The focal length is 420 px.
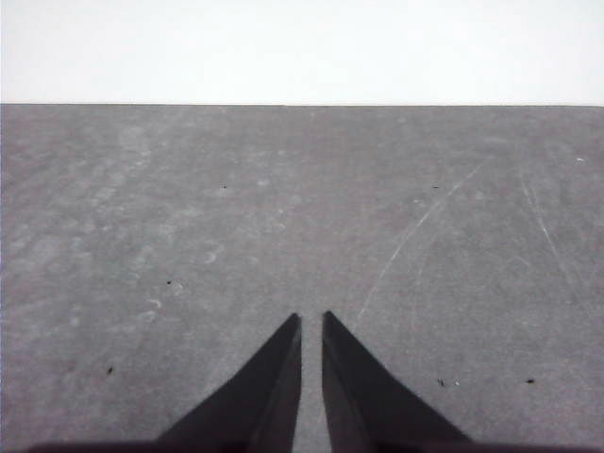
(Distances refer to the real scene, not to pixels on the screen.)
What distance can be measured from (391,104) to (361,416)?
0.673 meters

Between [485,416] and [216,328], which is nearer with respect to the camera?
[485,416]

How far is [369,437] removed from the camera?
67 mm

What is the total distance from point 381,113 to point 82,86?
473 mm

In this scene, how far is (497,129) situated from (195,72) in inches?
18.05

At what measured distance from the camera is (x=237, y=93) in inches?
26.81

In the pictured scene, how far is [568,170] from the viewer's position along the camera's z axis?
0.495 m

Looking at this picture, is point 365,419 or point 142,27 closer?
point 365,419

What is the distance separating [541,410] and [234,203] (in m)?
0.305

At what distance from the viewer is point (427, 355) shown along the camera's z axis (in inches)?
10.55

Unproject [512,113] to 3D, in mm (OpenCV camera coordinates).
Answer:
(315, -173, 664)

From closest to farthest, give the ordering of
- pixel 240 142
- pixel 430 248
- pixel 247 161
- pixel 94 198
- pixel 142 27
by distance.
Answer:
pixel 430 248 < pixel 94 198 < pixel 247 161 < pixel 240 142 < pixel 142 27

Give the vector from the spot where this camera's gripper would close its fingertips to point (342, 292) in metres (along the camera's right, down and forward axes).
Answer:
(0.023, 0.020, 0.194)

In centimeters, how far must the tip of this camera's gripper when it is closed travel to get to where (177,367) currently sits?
16.7

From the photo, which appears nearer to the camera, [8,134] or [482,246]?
[482,246]

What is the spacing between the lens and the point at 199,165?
1.646 ft

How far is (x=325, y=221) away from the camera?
39.9cm

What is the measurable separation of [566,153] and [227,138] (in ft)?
1.431

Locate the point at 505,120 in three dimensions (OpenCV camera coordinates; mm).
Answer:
(292, -157, 638)

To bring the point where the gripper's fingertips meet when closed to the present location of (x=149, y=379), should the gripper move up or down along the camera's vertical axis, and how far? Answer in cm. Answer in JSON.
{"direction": "down", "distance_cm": 6.1}

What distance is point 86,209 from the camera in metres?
0.415

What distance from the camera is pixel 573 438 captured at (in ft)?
0.728

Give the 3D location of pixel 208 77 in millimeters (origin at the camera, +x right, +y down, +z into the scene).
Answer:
(-159, -231, 668)

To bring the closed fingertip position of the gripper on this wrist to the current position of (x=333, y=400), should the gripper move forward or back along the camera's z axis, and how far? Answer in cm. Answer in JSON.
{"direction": "back", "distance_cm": 2.3}

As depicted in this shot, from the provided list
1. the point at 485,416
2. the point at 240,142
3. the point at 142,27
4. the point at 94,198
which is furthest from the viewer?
the point at 142,27

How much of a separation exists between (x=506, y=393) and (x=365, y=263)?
137mm

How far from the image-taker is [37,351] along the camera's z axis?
10.48 inches
